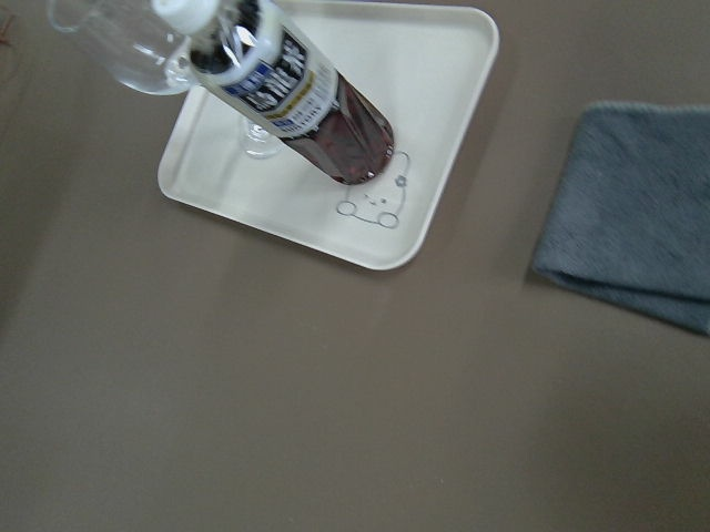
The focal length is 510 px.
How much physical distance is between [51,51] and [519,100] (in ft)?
2.161

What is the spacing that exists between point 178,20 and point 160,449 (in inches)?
14.70

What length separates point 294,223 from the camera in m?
0.452

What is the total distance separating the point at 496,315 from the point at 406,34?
252mm

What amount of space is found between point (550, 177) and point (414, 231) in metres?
0.105

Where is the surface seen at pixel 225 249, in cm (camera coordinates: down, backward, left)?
(-1.4, -48.4, 12.3)

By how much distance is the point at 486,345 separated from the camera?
354mm

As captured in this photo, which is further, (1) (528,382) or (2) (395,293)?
(2) (395,293)

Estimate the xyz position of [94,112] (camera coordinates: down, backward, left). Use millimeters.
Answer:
(-187, -630, 322)

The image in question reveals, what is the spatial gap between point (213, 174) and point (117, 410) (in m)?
0.252

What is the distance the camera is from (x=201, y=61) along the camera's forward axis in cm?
27.8

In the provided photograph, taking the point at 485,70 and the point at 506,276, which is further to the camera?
the point at 485,70

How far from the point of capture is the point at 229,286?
472mm

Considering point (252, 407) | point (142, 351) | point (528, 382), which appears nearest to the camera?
point (528, 382)

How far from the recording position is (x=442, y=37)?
421 mm

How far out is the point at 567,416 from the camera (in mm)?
321

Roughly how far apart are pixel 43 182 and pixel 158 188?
21.3 cm

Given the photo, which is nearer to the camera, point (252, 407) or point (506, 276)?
point (506, 276)

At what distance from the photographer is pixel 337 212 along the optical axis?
43.3 cm

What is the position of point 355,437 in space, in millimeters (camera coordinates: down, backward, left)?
(130, -384, 1)

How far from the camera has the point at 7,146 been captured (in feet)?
2.329

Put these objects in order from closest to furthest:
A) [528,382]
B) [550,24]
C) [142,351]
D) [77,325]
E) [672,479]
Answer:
[672,479] < [528,382] < [550,24] < [142,351] < [77,325]

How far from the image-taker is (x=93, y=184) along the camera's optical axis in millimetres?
601
